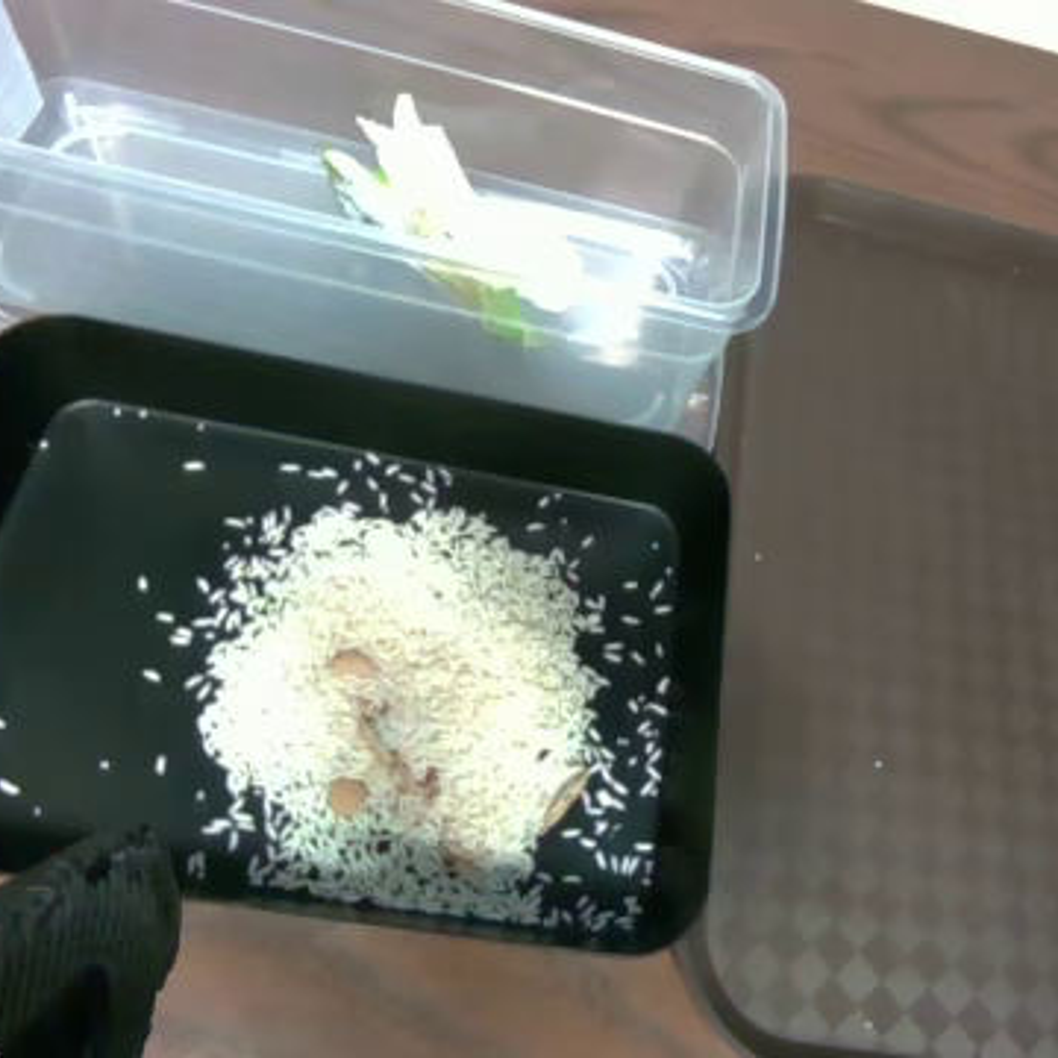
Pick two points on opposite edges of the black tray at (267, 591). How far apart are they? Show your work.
True size ≈ 18.7 cm
Edges: (226, 900), (299, 361)
Size in pixels = √((299 − 226)² + (900 − 361)²) = 544 px
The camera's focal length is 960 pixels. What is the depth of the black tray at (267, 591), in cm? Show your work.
Distance = focal length × true size ÷ size in pixels = 960 × 18.7 ÷ 544 = 33.0 cm
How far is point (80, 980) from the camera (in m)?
0.080
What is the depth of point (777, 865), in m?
0.340
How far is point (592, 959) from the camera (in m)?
0.315
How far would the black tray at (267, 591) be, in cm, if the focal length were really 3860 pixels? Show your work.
Distance = focal length × true size ÷ size in pixels = 3860 × 18.7 ÷ 544 = 132.7 cm
